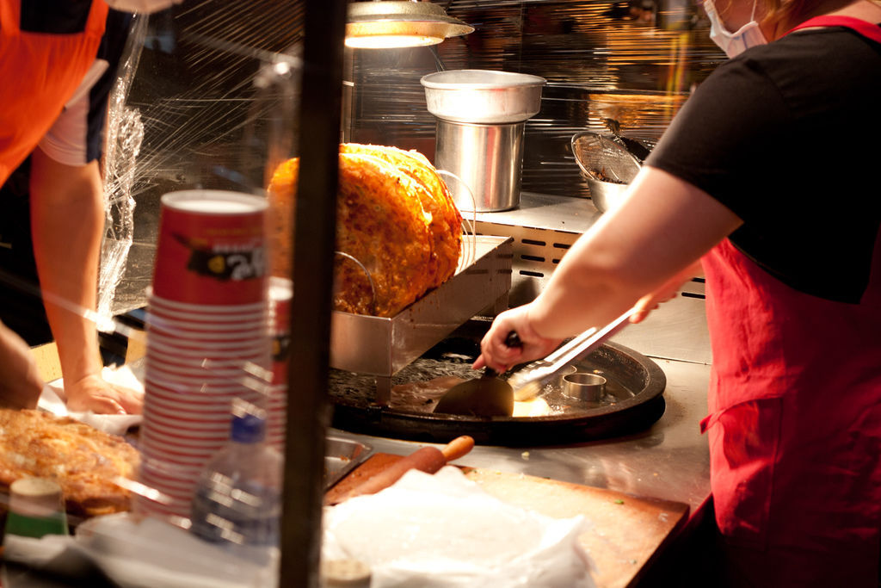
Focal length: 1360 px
**distance from camera to the metal tray located at [422, 317]?
(a) 128 centimeters (b) 205 centimeters**
(b) 205 centimeters

**More than 300 centimeters between the camera and the plastic water bottle located at [242, 494]?
(a) Yes (b) No**
(b) No

**Using depth, how far is the metal tray located at [422, 317] from the spot at pixel [256, 163]?
(a) 57 centimeters (b) 122 centimeters (c) 84 centimeters (d) 39 centimeters**
(c) 84 centimeters

**which one is more distant the spot at pixel [322, 2] or the fried food on rack located at [376, 228]
(a) the fried food on rack located at [376, 228] (b) the spot at pixel [322, 2]**
(a) the fried food on rack located at [376, 228]

**i need the depth for the round black griddle located at [509, 431]
(a) 91 centimeters (b) 427 centimeters (c) 197 centimeters (d) 925 centimeters**
(c) 197 centimeters

